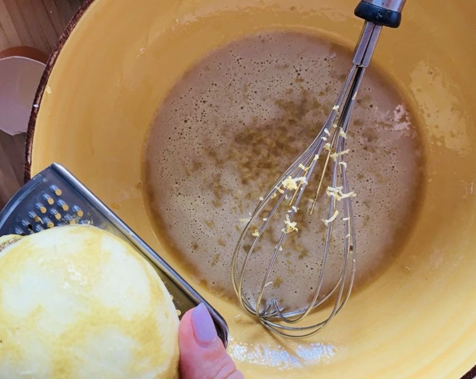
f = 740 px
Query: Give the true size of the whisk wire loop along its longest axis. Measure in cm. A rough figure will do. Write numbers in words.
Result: Sixteen centimetres.
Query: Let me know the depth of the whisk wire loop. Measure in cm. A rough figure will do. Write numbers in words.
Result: Thirty-nine centimetres.
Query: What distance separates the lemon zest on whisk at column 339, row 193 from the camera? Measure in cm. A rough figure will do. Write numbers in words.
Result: Thirty-eight centimetres.
